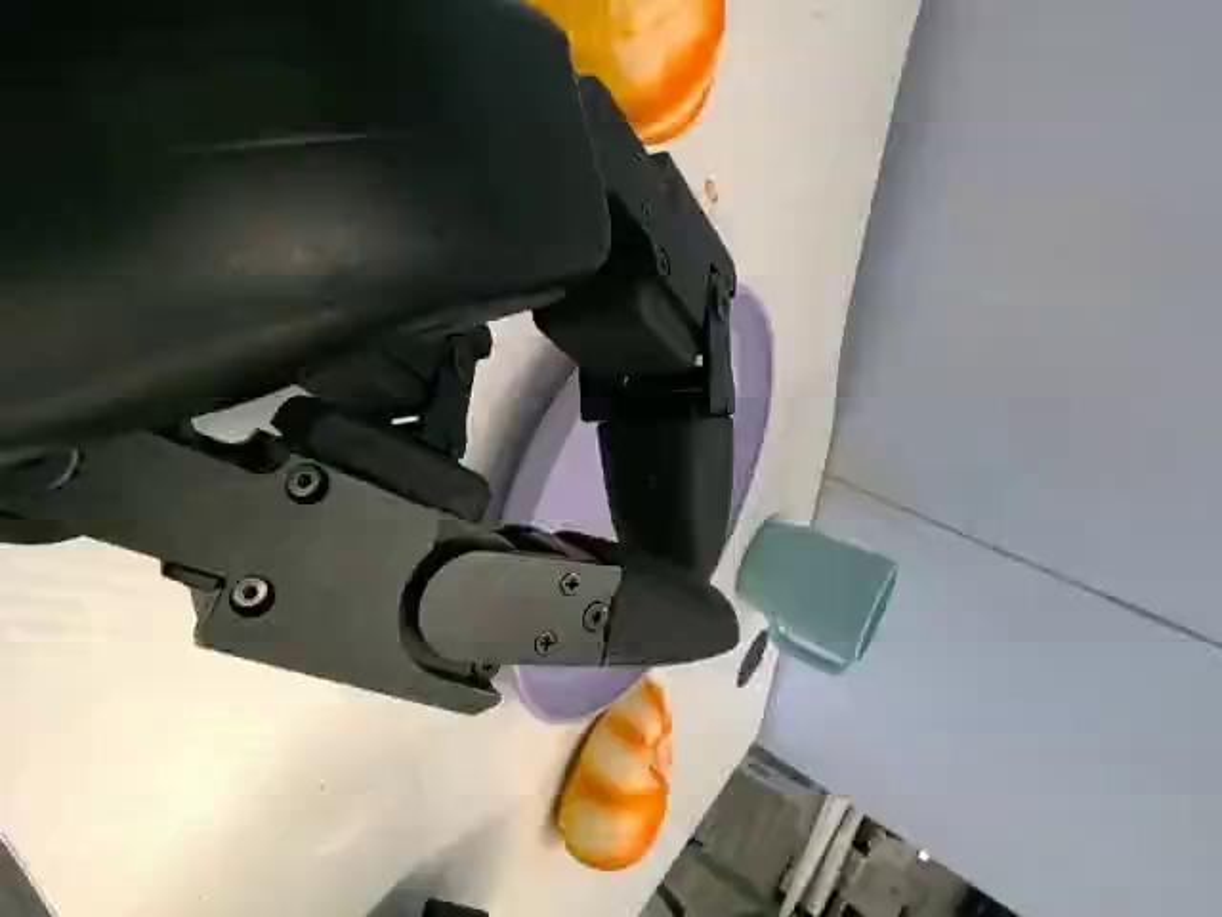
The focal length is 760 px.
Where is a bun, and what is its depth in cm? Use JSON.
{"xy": [615, 772], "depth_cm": 40.5}
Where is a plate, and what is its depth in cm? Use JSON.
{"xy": [757, 383], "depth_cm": 36.0}
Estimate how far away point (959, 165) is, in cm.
47.4
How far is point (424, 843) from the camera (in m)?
0.31
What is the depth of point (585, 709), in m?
0.34
